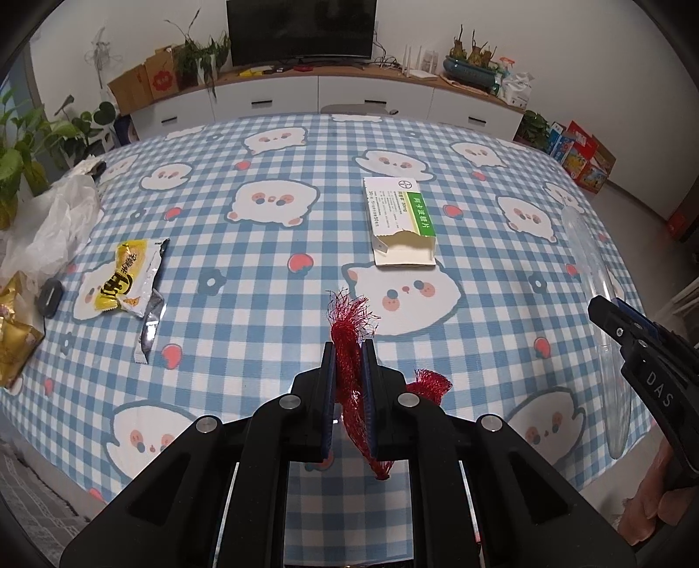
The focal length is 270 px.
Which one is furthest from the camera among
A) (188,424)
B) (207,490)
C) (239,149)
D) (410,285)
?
(239,149)

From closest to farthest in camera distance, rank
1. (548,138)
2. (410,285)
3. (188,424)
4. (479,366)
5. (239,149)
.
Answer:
(188,424) < (479,366) < (410,285) < (239,149) < (548,138)

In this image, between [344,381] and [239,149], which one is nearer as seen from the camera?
[344,381]

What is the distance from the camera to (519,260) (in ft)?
0.86

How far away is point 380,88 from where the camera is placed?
3.395 feet

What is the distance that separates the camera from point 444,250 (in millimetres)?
262

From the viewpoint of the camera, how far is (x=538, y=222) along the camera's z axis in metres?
0.31

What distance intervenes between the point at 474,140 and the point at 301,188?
362 millimetres

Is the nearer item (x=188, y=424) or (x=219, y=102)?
(x=188, y=424)

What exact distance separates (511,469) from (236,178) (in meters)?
0.37

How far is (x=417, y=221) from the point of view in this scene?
248 millimetres

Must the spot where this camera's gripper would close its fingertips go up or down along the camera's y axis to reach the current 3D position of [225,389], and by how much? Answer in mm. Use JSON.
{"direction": "down", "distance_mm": 43}

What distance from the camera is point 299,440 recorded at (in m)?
0.06

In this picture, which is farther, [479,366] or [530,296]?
[530,296]

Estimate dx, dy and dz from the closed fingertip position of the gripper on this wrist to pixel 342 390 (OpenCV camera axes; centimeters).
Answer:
(-0.2, 0.9, -2.2)

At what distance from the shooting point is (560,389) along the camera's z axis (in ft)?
0.61

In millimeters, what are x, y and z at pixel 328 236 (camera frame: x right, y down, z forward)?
(-19, -50, 262)

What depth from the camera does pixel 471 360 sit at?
0.20 m

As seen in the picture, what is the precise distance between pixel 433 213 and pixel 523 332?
0.538 feet

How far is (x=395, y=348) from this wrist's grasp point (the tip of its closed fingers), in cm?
8.6

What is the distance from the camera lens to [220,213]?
10.79 inches

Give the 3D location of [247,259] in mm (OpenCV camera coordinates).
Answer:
(-95, -26, 242)

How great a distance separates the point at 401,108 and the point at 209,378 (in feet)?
4.63

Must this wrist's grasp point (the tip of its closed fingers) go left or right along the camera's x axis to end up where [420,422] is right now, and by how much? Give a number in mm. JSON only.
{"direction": "right", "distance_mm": 20}

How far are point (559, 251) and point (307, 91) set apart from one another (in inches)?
50.17

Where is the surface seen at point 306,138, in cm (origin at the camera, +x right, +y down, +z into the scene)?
(-6.3, -22.8, 36.7)

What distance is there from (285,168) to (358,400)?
0.31m
